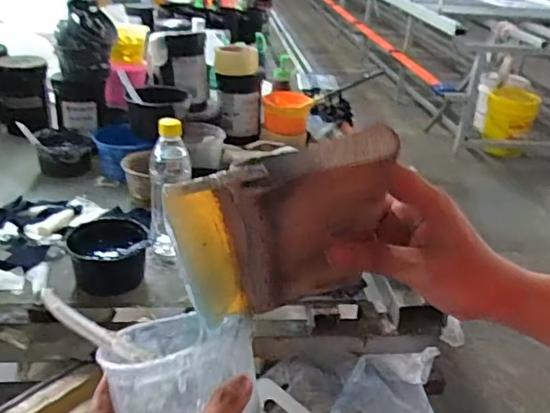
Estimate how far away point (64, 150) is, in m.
1.066
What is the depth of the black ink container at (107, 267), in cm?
80.7
